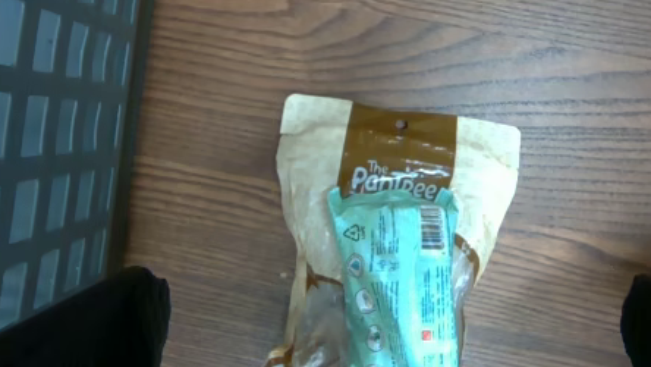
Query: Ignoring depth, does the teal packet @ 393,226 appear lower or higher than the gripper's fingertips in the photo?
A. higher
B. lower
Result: A
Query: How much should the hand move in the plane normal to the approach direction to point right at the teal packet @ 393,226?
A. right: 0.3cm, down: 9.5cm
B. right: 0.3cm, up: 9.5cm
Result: A
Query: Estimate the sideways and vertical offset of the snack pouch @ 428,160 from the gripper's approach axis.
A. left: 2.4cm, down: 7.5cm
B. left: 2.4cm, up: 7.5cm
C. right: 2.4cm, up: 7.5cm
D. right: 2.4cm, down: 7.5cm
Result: D
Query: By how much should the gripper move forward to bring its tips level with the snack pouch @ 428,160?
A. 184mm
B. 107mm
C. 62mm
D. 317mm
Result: A
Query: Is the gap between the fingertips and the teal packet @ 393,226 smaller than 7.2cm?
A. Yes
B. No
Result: B
